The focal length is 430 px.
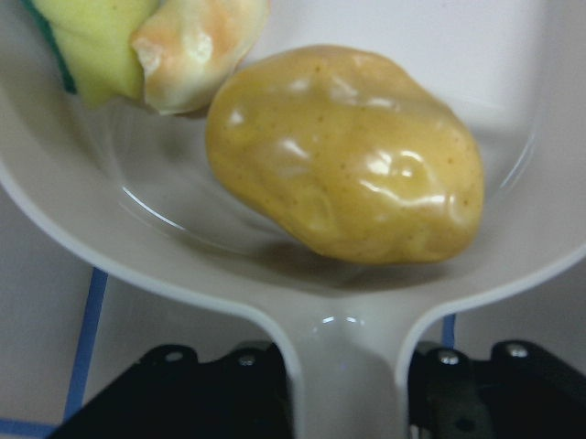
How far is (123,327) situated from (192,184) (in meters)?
0.127

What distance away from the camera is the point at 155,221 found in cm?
17.3

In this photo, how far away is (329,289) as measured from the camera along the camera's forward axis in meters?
0.137

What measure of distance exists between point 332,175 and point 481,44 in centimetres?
11.3

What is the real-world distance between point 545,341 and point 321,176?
234mm

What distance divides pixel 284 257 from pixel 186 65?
0.081 metres

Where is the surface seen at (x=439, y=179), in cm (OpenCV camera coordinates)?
(4.4, -1.2, 13.8)

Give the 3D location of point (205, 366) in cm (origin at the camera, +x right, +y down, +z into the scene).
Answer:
(-2.3, 3.7, 10.6)

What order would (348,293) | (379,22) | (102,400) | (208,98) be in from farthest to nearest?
(379,22)
(208,98)
(348,293)
(102,400)

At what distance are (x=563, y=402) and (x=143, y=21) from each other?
6.63 inches

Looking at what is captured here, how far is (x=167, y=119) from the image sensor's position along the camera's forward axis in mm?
182

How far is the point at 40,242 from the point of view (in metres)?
0.259

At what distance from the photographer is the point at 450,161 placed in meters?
0.140

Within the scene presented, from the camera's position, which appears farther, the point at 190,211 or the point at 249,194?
the point at 190,211

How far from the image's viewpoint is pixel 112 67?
15.8 cm

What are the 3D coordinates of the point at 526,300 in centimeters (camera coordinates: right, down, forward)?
(15.1, 5.5, 28.5)

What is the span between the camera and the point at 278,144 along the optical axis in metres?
0.139

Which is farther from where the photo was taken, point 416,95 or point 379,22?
point 379,22

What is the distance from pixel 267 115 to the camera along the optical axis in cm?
14.2

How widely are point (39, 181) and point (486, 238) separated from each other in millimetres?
163

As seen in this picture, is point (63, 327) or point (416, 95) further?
point (63, 327)

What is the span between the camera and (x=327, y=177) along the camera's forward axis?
5.34 inches

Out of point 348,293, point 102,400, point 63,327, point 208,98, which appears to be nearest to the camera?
point 102,400
